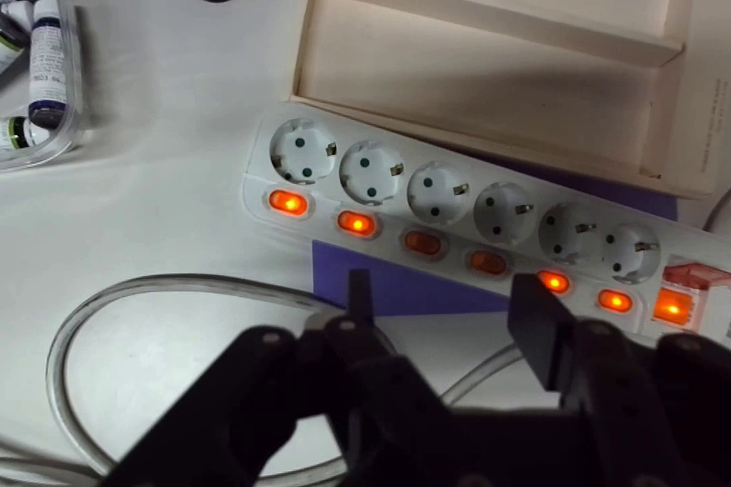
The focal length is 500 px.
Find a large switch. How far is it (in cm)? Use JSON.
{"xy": [673, 306], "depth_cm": 31.4}
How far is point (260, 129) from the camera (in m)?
0.282
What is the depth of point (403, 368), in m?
0.100
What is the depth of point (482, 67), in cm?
33.6
